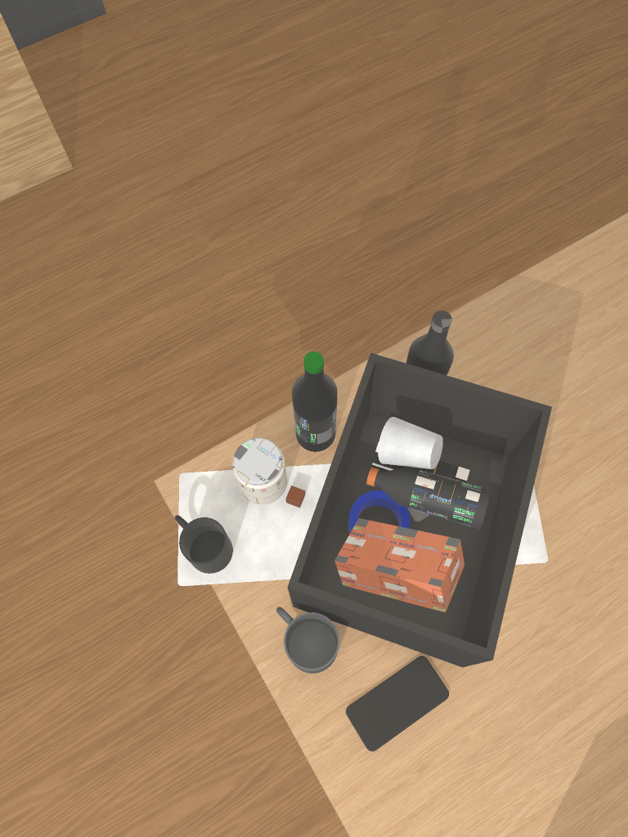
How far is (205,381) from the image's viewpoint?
2146 mm

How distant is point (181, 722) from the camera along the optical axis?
1.77 metres

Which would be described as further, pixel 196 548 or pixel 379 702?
pixel 196 548

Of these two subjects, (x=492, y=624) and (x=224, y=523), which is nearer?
(x=492, y=624)

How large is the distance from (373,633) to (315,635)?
0.334 ft

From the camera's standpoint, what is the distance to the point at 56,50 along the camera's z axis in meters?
2.72

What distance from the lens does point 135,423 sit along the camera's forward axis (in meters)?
2.09

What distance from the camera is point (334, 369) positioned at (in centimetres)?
215.7

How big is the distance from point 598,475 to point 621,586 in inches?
7.98

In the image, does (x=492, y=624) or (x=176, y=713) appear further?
(x=176, y=713)

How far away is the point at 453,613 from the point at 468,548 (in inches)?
4.65

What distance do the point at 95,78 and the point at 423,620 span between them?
97.51 inches

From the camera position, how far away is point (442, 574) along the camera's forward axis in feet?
3.28

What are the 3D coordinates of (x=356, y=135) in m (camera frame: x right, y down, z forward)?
(0.157, -1.054, 2.530)

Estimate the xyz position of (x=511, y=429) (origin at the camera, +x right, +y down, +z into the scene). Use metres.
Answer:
(0.339, 0.019, 1.167)

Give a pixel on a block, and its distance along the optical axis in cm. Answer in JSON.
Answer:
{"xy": [295, 496], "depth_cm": 122.3}

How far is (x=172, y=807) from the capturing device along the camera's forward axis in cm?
169.4

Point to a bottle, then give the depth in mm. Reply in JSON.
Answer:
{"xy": [315, 405], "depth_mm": 1102}

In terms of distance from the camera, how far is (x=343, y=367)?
2160 millimetres
